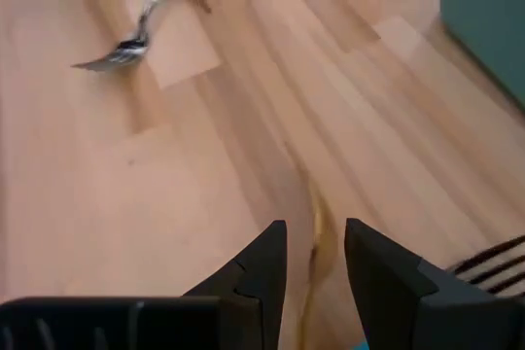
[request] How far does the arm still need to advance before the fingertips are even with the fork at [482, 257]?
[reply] about 0.016 meters
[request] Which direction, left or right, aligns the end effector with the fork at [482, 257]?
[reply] right
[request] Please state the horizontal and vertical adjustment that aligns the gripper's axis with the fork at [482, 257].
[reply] right by 0.072 meters, down by 0.023 meters
